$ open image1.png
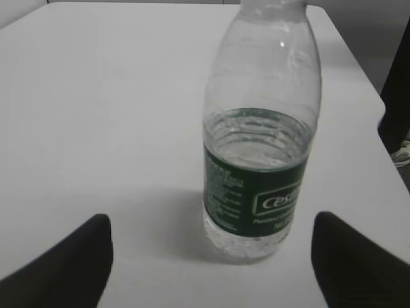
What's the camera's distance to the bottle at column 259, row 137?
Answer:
That's 147 millimeters.
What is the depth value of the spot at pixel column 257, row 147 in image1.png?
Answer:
It's 147 millimeters away.
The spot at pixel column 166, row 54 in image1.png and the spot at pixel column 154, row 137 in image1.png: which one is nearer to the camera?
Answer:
The spot at pixel column 154, row 137 in image1.png is the nearer one.
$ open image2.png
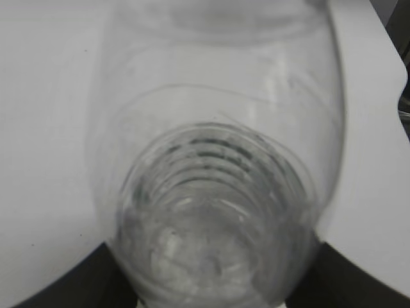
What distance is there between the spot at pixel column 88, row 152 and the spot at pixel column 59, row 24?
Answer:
I get 160 millimeters.
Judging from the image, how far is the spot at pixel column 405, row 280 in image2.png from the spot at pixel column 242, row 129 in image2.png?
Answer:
About 118 millimeters apart.
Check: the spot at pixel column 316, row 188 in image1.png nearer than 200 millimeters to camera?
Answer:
No
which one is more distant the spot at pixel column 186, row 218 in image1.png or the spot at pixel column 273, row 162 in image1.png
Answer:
The spot at pixel column 186, row 218 in image1.png.
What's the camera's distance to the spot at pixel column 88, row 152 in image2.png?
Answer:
It's 200 millimeters away.
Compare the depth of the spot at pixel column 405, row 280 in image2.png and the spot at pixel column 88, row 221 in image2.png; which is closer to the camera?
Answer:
The spot at pixel column 405, row 280 in image2.png, by the look of it.
